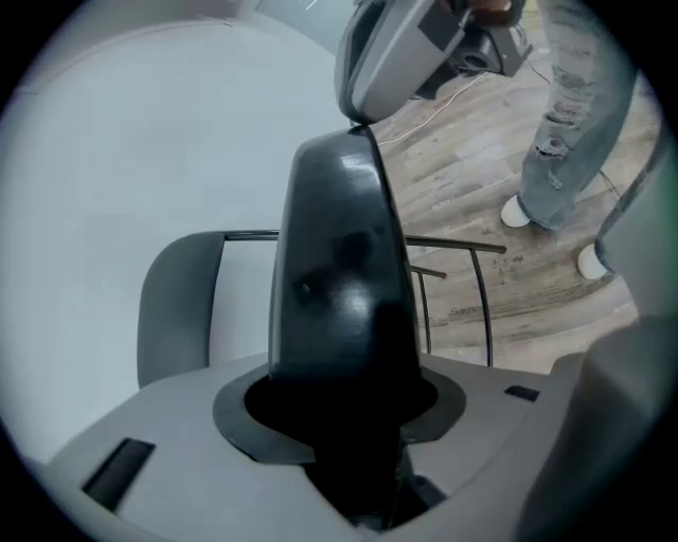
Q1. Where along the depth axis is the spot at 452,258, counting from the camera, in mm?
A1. 598 mm

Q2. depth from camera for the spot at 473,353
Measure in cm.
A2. 46.2 cm

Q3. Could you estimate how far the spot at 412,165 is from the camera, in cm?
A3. 81.6 cm

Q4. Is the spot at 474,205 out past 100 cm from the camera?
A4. no

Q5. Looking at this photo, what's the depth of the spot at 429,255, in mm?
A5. 680 mm

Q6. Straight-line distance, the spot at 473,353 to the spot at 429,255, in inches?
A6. 17.7 in

